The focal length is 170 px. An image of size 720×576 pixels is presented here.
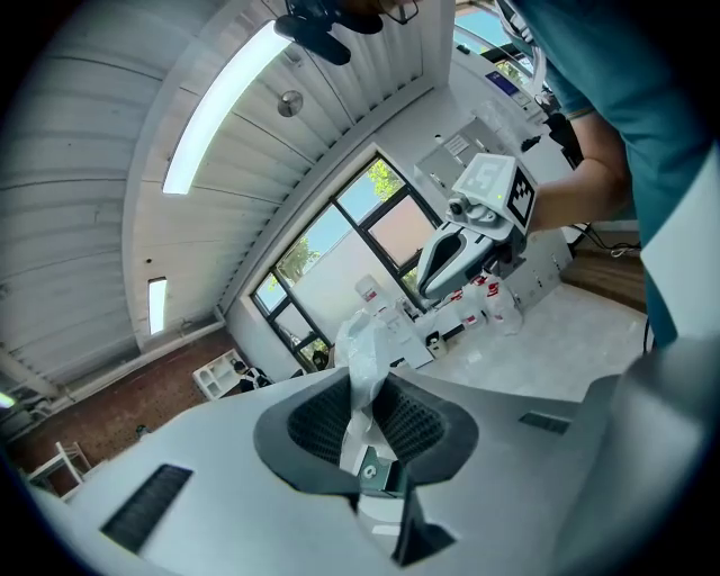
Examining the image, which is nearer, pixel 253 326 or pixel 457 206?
pixel 457 206

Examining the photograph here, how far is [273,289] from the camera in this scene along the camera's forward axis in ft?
11.599

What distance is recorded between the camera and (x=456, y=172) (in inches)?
57.55

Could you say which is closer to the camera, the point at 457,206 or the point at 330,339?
the point at 457,206

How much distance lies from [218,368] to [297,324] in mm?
2074

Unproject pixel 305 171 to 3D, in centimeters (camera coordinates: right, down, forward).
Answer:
(-83.9, -173.1, 222.9)

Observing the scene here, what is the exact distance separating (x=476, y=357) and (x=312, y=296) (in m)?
2.839

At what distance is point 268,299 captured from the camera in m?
3.656

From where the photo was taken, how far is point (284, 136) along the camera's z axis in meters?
1.457

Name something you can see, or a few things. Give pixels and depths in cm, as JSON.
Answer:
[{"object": "white bags", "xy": [496, 306], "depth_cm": 150.3}]

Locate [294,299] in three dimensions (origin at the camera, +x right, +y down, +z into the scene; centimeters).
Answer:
(-136.4, 29.2, 333.8)

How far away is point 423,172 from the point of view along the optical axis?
1.565 meters

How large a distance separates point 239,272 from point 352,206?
2629mm

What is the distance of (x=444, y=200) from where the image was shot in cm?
160.5

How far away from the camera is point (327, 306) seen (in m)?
3.195

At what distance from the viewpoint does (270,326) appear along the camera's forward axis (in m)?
3.641

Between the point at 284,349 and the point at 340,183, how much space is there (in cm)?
357.4

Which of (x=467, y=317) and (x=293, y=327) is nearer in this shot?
(x=467, y=317)
